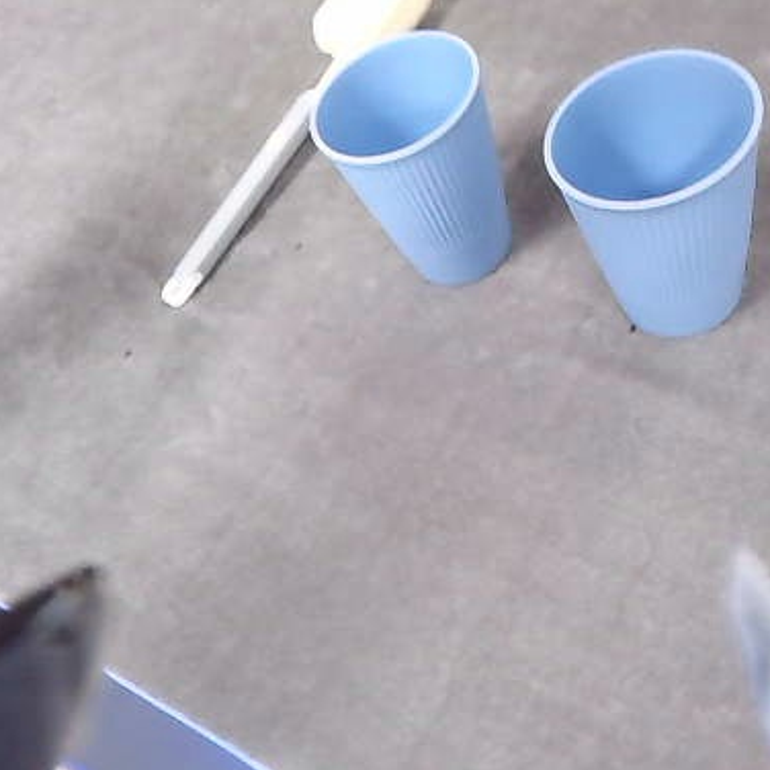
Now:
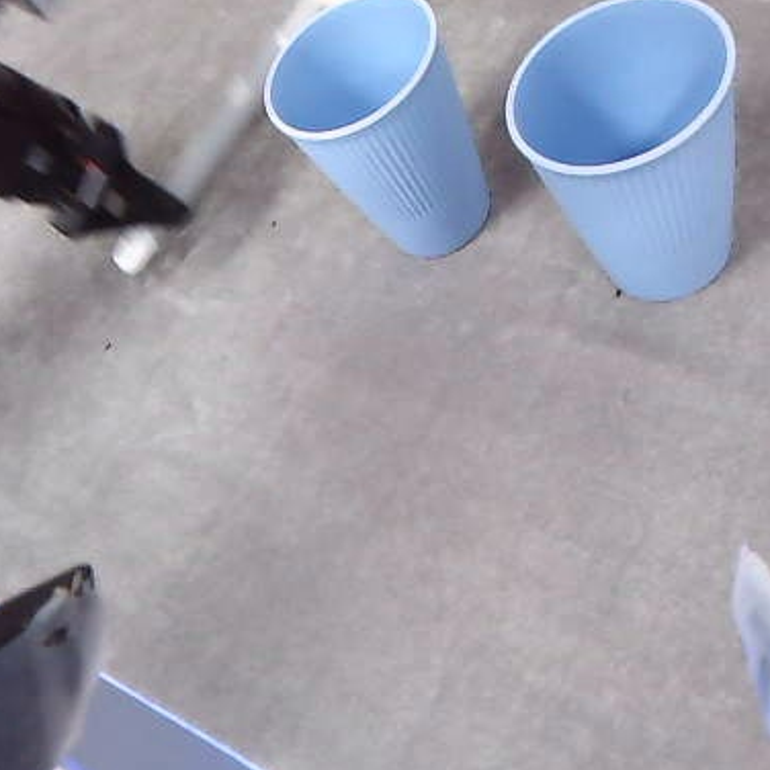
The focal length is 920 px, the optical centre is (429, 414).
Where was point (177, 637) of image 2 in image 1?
[184, 637]
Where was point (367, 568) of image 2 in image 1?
[379, 576]
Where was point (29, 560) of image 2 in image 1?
[37, 556]
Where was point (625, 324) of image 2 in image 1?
[639, 357]
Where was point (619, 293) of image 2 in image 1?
[634, 328]
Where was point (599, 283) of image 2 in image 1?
[614, 317]
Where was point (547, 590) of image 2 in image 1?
[556, 604]
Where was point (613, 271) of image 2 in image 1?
[629, 306]
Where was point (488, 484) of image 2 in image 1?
[501, 501]
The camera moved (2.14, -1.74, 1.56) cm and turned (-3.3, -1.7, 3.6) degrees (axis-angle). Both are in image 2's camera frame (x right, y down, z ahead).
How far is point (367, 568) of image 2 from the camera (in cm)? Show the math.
Same point in image 1: (379, 576)
Lens distortion: small
Without the rotation = (379, 576) rotated by (3.3, 1.7, -3.6) degrees = (415, 524)
Disparity in x = 415 - 367 = 48 px
Pixels from centre = 415 - 429 = -14 px
Depth = (focal length × move right - pixels from centre × move ahead) / disparity = (920 × 2.14 - (-14) × 1.56) / 48 = (1968.8 - (-21.84)) / 48 = 1990.64 / 48 = 41.5 cm
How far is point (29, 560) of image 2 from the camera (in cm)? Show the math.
Same point in image 1: (37, 556)
Lens distortion: small
Without the rotation = (37, 556) rotated by (3.3, 1.7, -3.6) degrees = (80, 524)
Disparity in x = 80 - 29 = 51 px
Pixels from centre = 80 - 429 = -349 px
Depth = (focal length × move right - pixels from centre × move ahead) / disparity = (920 × 2.14 - (-349) × 1.56) / 51 = (1968.8 - (-544.44)) / 51 = 2513.24 / 51 = 49.3 cm
